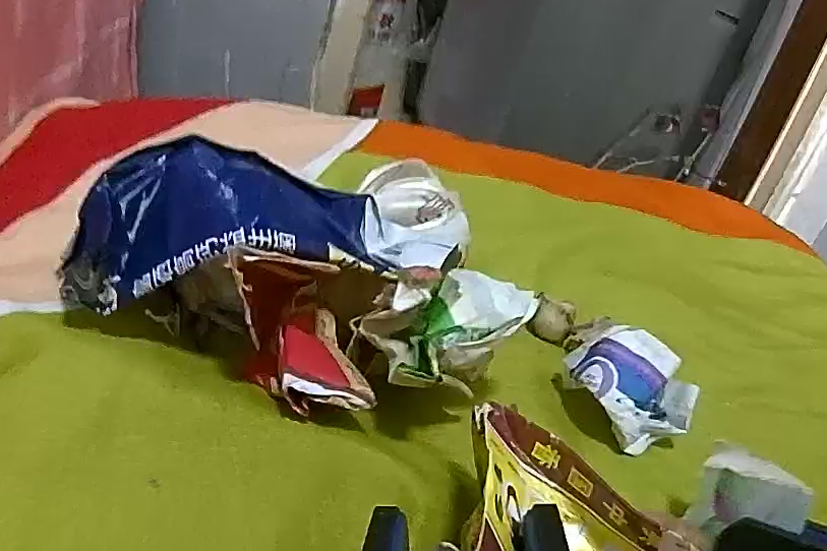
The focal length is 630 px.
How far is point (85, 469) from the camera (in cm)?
12.1
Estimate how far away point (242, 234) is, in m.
0.145
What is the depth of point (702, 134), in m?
1.103
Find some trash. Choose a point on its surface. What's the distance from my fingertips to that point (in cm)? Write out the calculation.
Where the fingertips would meet: pixel (457, 528), depth ≈ 13.1 cm
Trash: pixel (615, 362), depth ≈ 19.4 cm
Ahead = object depth - fingertip depth = 19.4 - 13.1 = 6.3 cm
Right of the fingertips ≈ 5.0 cm
Down from the fingertips ≈ -3.6 cm
Straight-line distance = √(ahead² + right² + down²) = √(6.3² + 5.0² + (-3.6)²) = 8.8 cm
